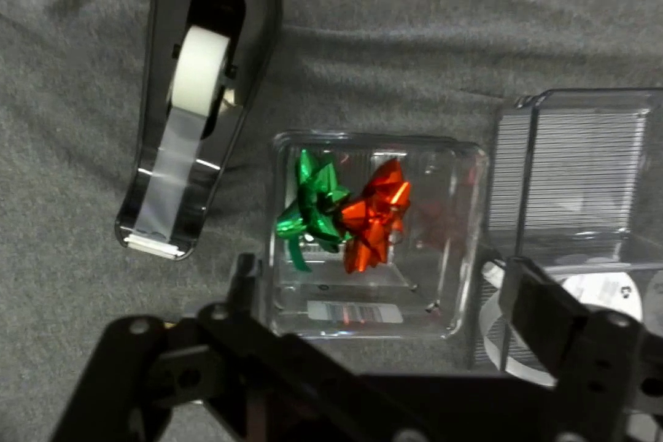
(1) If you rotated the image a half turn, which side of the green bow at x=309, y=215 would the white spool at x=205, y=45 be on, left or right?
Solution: right
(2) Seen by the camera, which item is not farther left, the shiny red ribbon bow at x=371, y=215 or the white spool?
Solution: the shiny red ribbon bow
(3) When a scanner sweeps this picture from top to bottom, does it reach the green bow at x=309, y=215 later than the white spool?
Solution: yes
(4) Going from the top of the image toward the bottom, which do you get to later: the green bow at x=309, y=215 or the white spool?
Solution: the green bow
